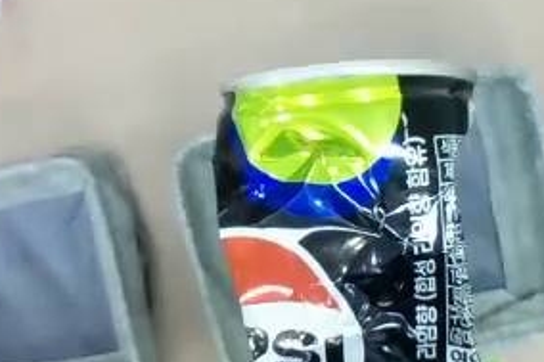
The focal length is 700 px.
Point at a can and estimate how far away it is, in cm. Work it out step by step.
Pixel: (336, 158)
Edges: (247, 338), (471, 328)
Size in pixels = √((471 − 247)² + (338 − 328)²) = 224 px
Actual size ≈ 4.0 cm
Distance from the camera = focal length × actual size / size in pixels = 700 × 4.0 / 224 = 12.5 cm
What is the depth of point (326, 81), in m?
0.115
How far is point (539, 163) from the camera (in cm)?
53.1
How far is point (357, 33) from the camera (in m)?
0.576
